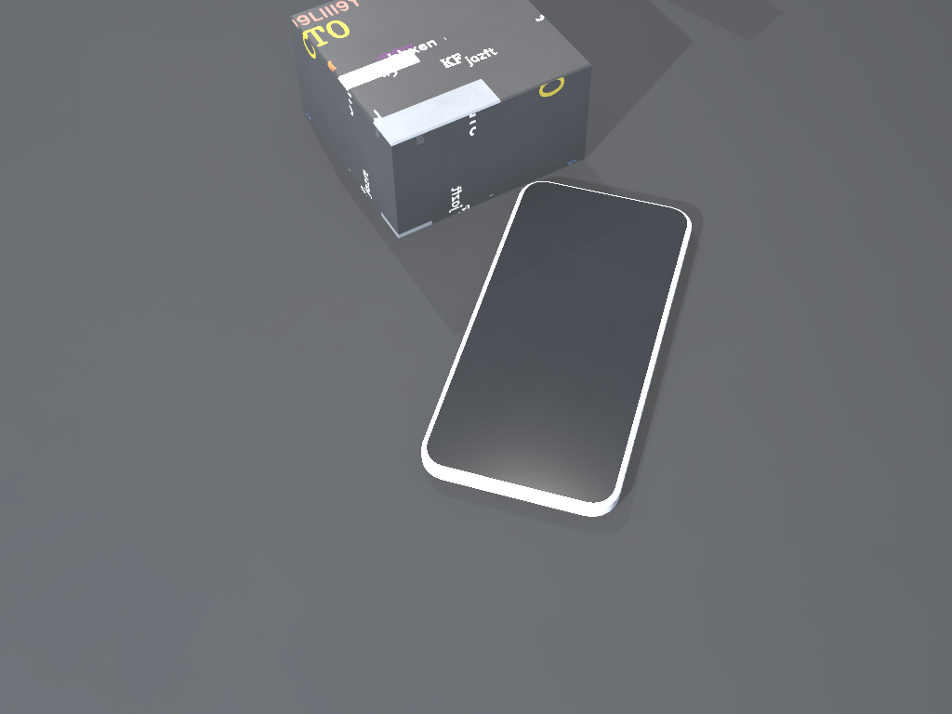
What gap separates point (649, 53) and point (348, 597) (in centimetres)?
32.1

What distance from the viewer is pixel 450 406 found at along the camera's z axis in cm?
49.9

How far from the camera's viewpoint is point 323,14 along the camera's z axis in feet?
1.867

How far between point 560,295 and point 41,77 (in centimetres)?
28.5

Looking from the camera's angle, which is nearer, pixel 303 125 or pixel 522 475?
pixel 522 475

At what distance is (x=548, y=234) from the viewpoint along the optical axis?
0.553m

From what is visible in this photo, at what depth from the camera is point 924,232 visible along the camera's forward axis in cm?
56.4

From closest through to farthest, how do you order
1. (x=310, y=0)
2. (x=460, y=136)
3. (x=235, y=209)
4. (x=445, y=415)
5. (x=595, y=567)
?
1. (x=595, y=567)
2. (x=445, y=415)
3. (x=460, y=136)
4. (x=235, y=209)
5. (x=310, y=0)

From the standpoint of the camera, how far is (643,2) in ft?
2.170

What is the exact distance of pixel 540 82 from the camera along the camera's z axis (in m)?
0.541

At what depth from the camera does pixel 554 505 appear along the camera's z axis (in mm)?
477

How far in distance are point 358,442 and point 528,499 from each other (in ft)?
0.230

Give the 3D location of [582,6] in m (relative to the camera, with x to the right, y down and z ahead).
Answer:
(0.054, -0.178, 0.660)

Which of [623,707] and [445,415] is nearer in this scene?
[623,707]

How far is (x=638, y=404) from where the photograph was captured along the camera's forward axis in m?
0.499

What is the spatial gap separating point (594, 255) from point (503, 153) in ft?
0.197

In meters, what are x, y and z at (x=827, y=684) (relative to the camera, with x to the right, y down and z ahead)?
(0.119, 0.111, 0.438)
